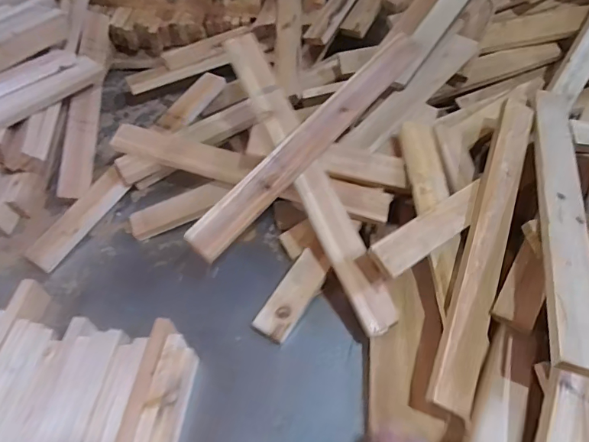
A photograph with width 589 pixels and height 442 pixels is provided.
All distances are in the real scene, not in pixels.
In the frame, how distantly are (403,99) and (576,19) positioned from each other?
392 mm

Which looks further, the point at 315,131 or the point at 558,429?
the point at 315,131

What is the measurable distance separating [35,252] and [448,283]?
0.634 metres

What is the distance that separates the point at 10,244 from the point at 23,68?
308 mm

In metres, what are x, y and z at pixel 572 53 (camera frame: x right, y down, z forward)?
(0.508, -0.306, 0.767)

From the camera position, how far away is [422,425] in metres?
0.522

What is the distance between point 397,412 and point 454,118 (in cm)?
50.5

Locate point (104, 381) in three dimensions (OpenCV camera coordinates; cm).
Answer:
(-23.7, 20.0, 55.0)

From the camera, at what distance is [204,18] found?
1006mm

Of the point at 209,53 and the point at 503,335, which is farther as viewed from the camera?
the point at 209,53

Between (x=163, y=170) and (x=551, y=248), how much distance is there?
2.100 feet

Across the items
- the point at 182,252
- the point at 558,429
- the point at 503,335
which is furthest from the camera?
the point at 182,252

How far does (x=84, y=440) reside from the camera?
0.510 m

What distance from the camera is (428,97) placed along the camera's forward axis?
29.58 inches

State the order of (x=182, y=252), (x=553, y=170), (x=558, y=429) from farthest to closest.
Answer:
(x=182, y=252) → (x=553, y=170) → (x=558, y=429)

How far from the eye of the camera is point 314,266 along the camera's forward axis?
64.4 cm

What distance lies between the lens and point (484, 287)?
0.554 meters

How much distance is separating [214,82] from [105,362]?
591mm

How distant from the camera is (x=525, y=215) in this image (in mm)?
602

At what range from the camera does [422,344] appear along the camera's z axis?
59.0 centimetres

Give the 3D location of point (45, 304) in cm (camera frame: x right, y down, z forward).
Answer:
(-37.4, 12.6, 66.8)

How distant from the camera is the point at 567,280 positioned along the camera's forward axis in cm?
48.8

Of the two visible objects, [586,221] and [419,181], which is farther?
[419,181]
